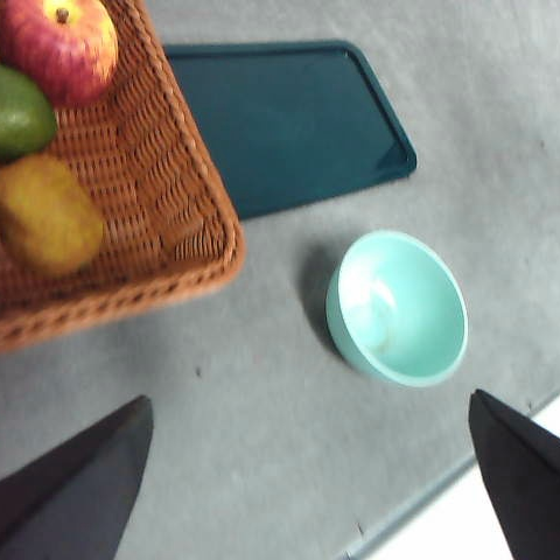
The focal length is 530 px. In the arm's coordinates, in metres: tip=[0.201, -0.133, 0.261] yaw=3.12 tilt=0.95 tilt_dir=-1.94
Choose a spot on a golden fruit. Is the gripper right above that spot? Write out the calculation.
Golden fruit: at (47, 216)
Spot straight below the gripper: (140, 512)
Error right in the image: about -0.084 m
Error up in the image: about 0.141 m
Image right, in the arm's axes = (cos(yaw), sin(yaw)) = (cos(3.12), sin(3.12)) = (-1.000, 0.022)
Image up, in the arm's axes = (-sin(yaw), cos(yaw)) = (-0.022, -1.000)
Move = error right * image right + error up * image up = -0.084 * (-1.000, 0.022) + 0.141 * (-0.022, -1.000) = (0.081, -0.143) m
Goal = tip + move = (0.201, -0.133) + (0.081, -0.143) = (0.282, -0.276) m
Length of the move = sqrt(0.081^2 + (-0.143)^2) = 0.164 m
Lined up (within 0.02 m)? 0.164 >= 0.02, so no
